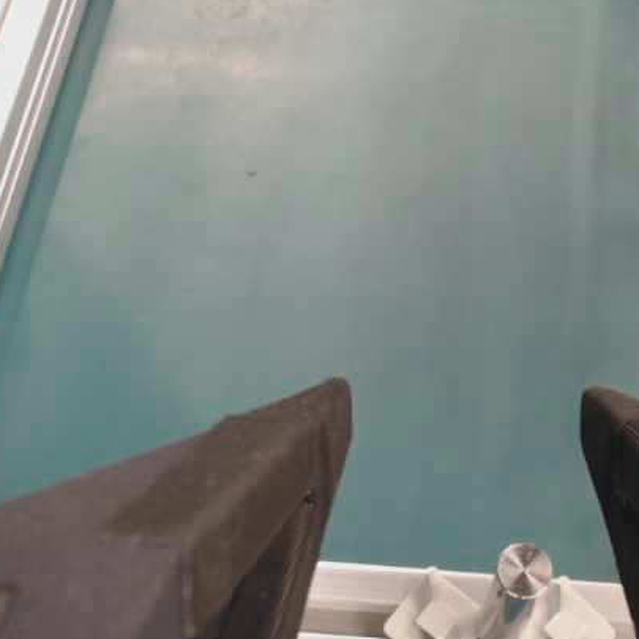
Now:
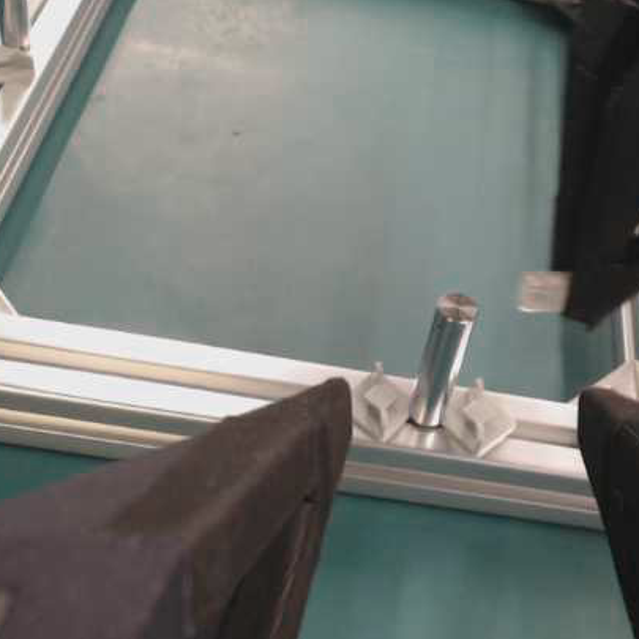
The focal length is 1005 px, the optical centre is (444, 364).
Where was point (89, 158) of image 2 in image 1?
[72, 238]
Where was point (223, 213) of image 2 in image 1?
[240, 300]
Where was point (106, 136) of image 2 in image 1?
[92, 201]
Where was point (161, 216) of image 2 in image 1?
[165, 315]
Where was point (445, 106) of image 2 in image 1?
[514, 93]
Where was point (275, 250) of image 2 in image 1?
[306, 348]
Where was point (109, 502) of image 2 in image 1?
on the gripper
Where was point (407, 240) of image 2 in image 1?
[471, 311]
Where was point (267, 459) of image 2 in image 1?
on the gripper
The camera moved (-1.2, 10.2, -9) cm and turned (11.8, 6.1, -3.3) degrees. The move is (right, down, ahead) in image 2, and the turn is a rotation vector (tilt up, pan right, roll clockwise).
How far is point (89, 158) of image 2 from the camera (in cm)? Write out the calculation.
Match in image 1: (72, 238)
Lens distortion: small
Without the rotation = (72, 238) rotated by (-11.8, -6.1, 3.3) degrees = (-50, 420)
Shift in y = 420 − 158 = 262 px
Pixels from centre = 420 − 364 = 56 px
Depth = (focal length × move down − pixels from centre × move ahead) ÷ shift = (1005 × 10.2 − 56 × (-9)) ÷ 262 = (10251 − (-504)) ÷ 262 = 10755 ÷ 262 = 41.0 cm
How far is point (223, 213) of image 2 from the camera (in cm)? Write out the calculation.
Match in image 1: (240, 300)
Lens distortion: small
Without the rotation = (240, 300) rotated by (-11.8, -6.1, 3.3) degrees = (122, 494)
Shift in y = 494 − 213 = 281 px
Pixels from centre = 494 − 364 = 130 px
Depth = (focal length × move down − pixels from centre × move ahead) ÷ shift = (1005 × 10.2 − 130 × (-9)) ÷ 281 = (10251 − (-1170)) ÷ 281 = 11421 ÷ 281 = 40.6 cm
